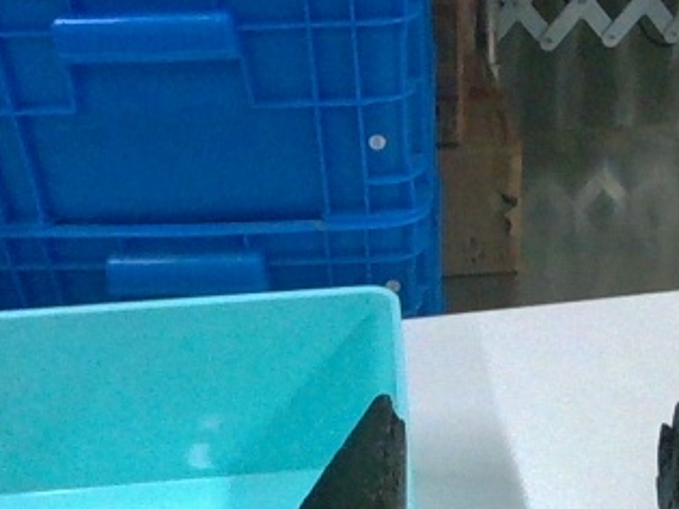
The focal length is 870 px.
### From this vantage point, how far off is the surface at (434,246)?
approx. 66.1 cm

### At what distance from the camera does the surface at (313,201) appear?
approx. 57.3 cm

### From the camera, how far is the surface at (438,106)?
approx. 95.8 cm

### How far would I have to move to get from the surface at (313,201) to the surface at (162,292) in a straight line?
approx. 11.7 cm

